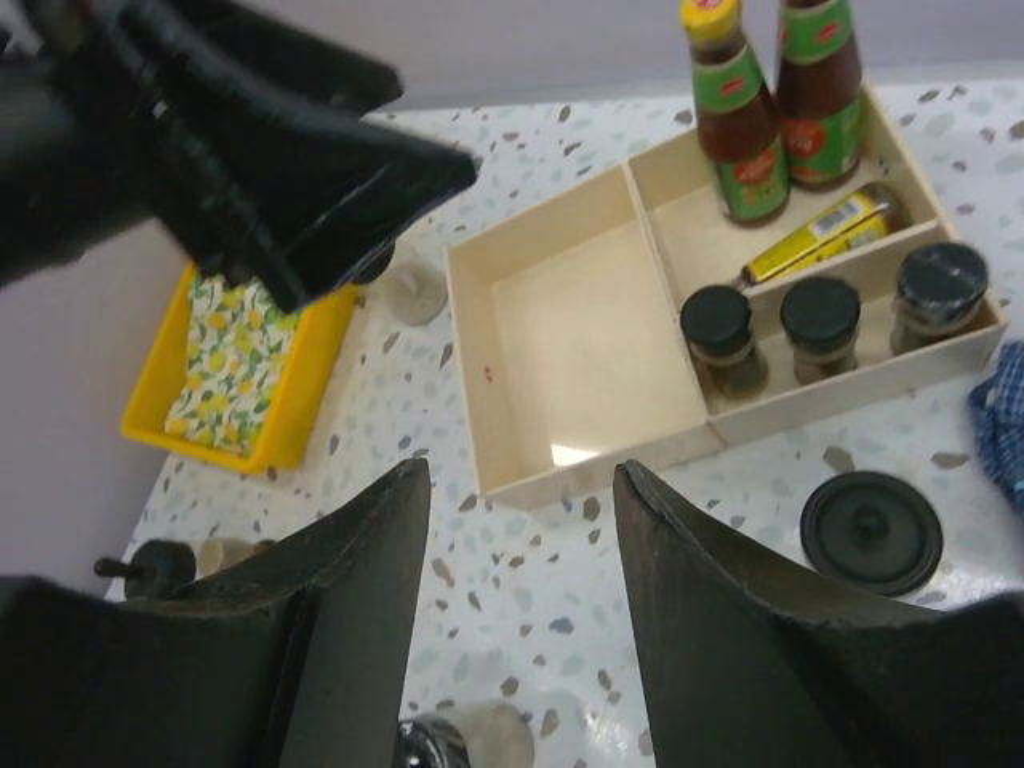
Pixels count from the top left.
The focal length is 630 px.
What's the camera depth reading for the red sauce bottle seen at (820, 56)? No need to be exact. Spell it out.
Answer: fifteen inches
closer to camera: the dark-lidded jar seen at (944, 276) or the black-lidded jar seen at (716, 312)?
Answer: the dark-lidded jar
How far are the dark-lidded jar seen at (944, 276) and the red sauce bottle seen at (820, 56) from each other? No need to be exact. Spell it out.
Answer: six inches
